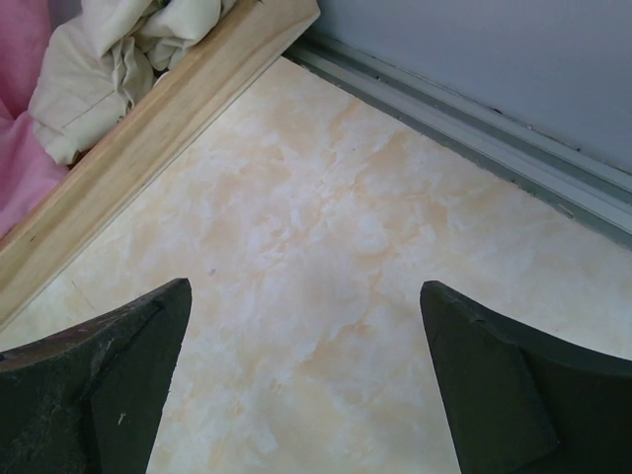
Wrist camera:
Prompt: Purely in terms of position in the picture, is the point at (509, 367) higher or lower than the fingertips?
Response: lower

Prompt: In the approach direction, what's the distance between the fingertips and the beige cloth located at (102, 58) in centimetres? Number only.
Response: 22.9

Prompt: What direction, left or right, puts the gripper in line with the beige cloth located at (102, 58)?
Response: left

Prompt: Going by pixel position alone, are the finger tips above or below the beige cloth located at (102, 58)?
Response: below

